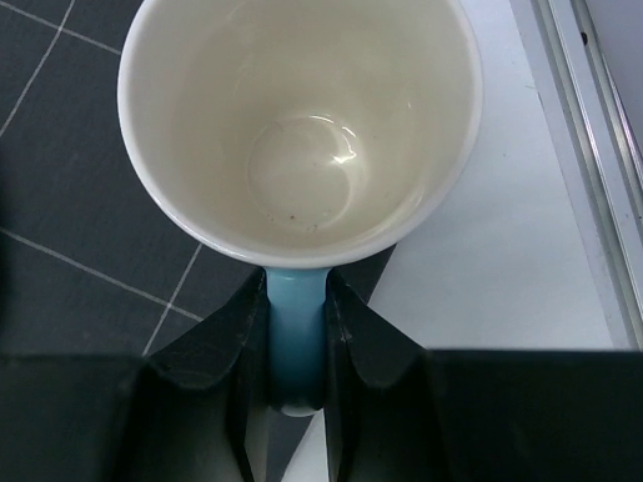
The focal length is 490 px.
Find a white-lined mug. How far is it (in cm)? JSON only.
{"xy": [301, 84], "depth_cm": 15.7}
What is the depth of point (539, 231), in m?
0.21
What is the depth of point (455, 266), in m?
0.21
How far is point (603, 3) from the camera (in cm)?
24.2
